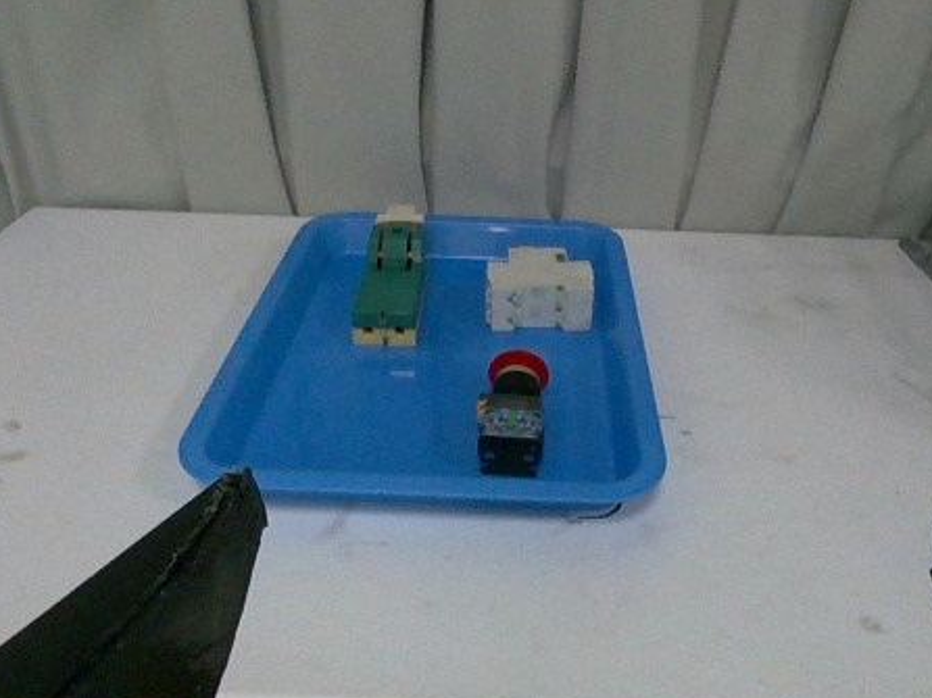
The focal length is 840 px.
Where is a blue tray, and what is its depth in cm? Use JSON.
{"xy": [292, 399], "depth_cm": 52.9}
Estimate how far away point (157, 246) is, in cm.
69.9
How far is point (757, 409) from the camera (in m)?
0.538
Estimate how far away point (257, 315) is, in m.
0.552
